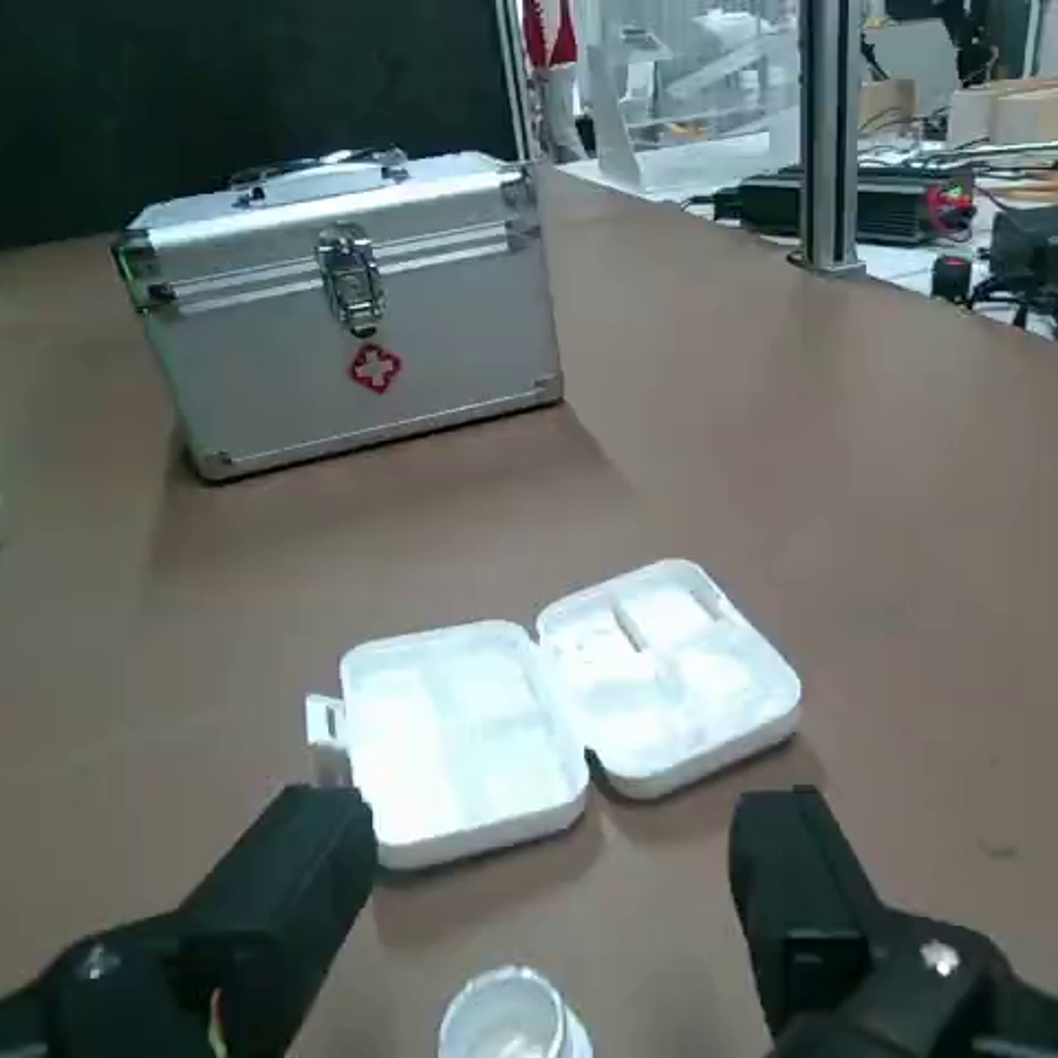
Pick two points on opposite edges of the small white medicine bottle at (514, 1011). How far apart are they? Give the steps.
Actual size ≈ 2.7 cm
Endpoints: (446, 1011), (571, 1011)
Size in the image = 571 - 446 = 125 px
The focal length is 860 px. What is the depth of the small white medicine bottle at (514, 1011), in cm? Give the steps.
Distance from the camera = focal length × actual size / size in the image = 860 × 2.7 / 125 = 18.6 cm
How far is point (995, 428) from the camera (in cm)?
49.8
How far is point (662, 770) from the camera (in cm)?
27.8
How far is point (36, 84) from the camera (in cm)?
144.8
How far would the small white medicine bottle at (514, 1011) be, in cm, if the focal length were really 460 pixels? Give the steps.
Distance from the camera = focal length × actual size / size in the image = 460 × 2.7 / 125 = 9.9 cm
